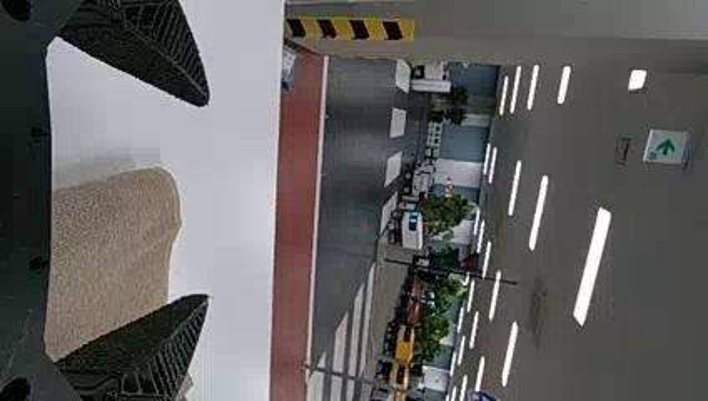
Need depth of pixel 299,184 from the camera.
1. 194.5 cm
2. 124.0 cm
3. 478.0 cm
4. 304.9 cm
4
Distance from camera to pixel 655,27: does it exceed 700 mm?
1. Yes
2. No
1
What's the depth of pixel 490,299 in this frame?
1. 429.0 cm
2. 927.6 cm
2
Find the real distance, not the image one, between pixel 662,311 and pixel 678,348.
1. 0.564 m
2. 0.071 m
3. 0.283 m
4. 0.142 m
3
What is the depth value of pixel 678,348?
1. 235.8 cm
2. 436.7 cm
1
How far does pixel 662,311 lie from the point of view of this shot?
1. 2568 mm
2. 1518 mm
1
